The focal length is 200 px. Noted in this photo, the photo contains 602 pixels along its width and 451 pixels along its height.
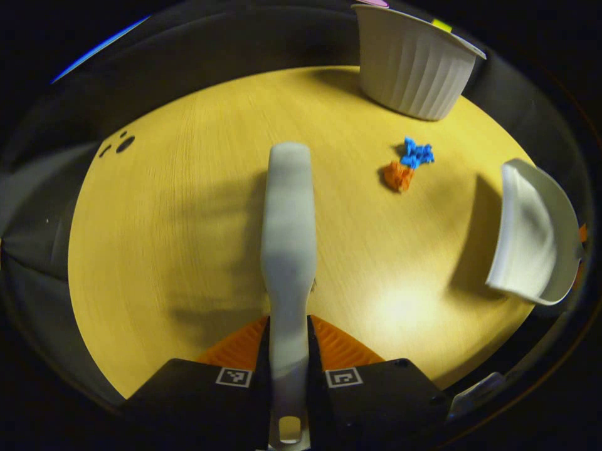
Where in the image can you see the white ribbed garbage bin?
(412, 63)

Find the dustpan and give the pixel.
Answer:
(531, 235)

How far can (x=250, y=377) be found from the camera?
0.059 metres

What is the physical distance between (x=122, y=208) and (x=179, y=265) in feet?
0.484

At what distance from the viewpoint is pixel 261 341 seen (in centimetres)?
10.0

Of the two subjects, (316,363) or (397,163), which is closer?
(316,363)

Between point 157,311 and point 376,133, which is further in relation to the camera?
point 376,133

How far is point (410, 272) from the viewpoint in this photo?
0.160 metres

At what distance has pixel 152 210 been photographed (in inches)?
7.50

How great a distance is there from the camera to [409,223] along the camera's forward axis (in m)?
0.180

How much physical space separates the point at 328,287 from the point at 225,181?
15.9 centimetres

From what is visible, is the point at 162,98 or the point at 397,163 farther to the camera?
the point at 162,98

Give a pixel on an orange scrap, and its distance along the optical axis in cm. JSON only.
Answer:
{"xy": [399, 175], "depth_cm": 18.5}

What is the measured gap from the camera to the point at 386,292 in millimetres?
154

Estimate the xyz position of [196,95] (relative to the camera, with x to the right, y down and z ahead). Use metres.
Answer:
(-0.215, -0.320, 0.299)

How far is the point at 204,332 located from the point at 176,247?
99 millimetres

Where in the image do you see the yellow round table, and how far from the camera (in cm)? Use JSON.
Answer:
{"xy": [173, 237], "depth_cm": 17.7}

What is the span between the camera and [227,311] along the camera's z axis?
14.9 cm

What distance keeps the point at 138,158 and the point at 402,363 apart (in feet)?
1.337

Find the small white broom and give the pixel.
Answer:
(290, 213)

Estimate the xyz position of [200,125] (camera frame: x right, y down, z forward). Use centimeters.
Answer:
(-15.3, -17.9, 24.7)

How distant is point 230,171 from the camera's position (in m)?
0.207
